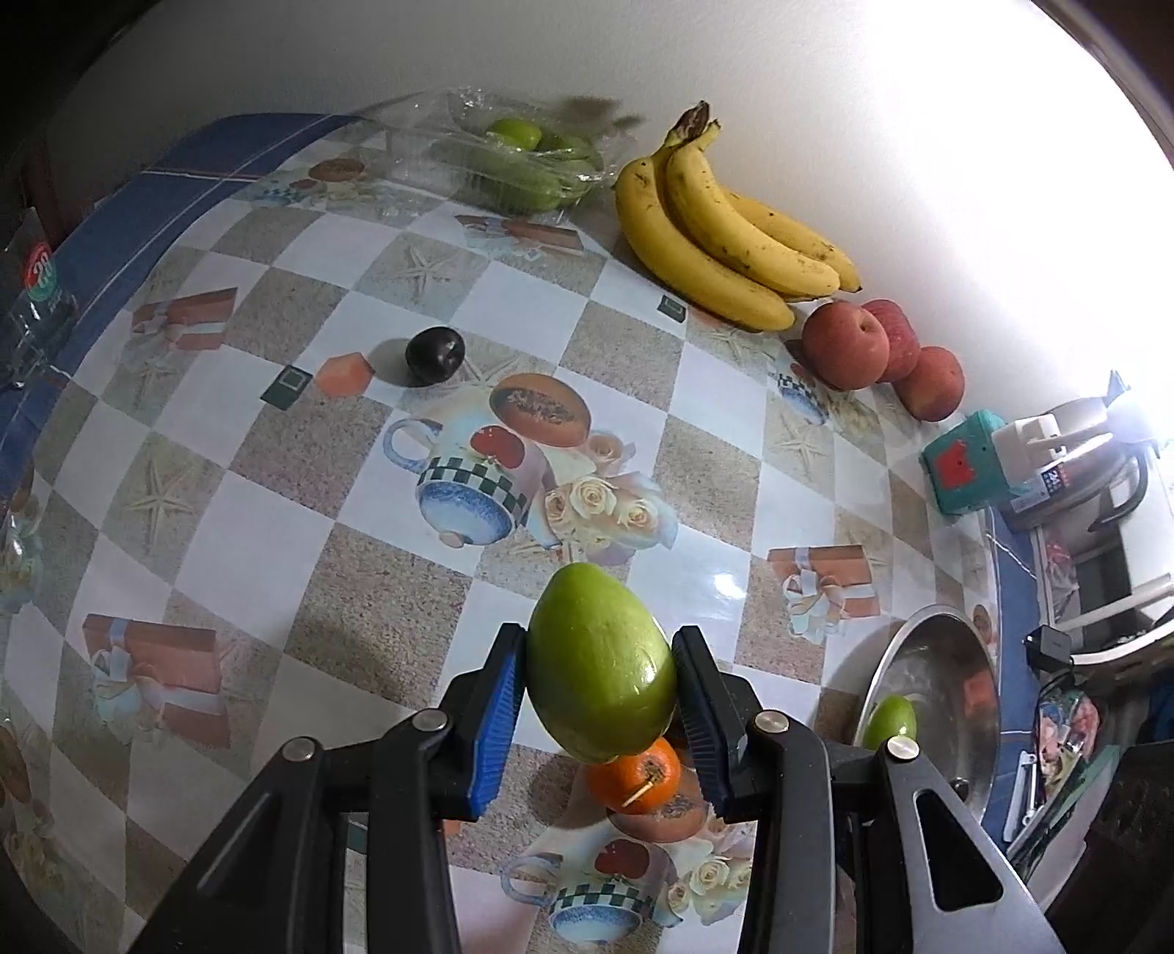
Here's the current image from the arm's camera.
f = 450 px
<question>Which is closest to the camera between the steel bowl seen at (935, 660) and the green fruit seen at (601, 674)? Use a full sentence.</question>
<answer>Between the green fruit seen at (601, 674) and the steel bowl seen at (935, 660), the nearer to the camera turns out to be the green fruit.</answer>
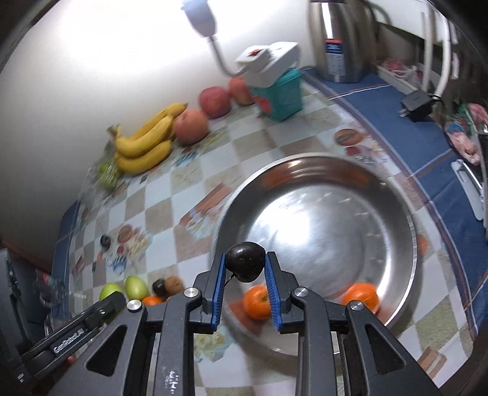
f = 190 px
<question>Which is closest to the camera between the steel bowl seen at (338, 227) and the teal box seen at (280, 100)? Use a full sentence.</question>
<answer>Between the teal box seen at (280, 100) and the steel bowl seen at (338, 227), the nearer to the camera turns out to be the steel bowl.</answer>
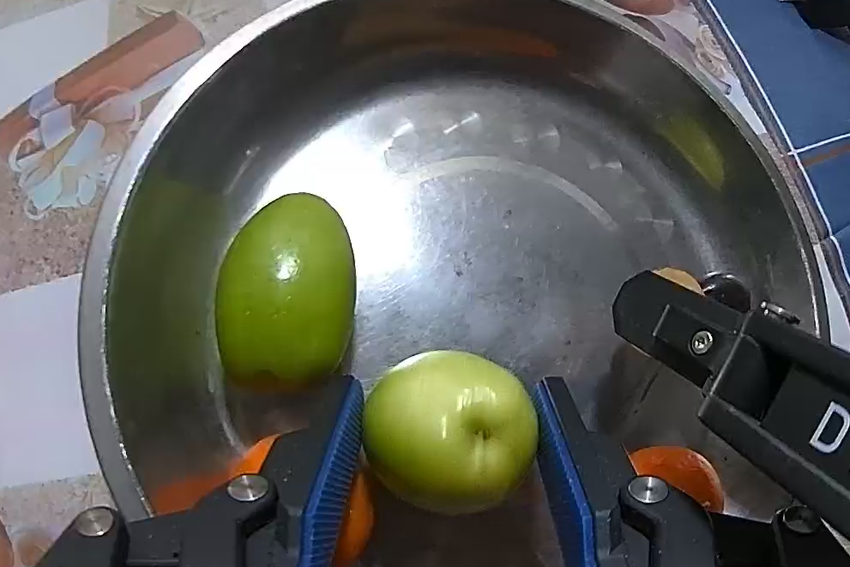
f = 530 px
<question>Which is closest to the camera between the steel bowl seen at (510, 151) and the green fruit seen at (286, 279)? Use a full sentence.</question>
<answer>Between the green fruit seen at (286, 279) and the steel bowl seen at (510, 151), the nearer to the camera turns out to be the green fruit.</answer>
